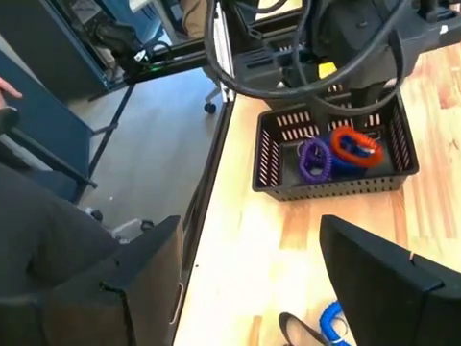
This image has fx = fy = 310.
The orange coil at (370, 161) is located 272mm from the end effector's fingertips.
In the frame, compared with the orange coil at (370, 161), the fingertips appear lower.
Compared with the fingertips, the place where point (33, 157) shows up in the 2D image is higher.
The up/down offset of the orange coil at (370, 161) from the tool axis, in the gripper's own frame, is 51mm down.
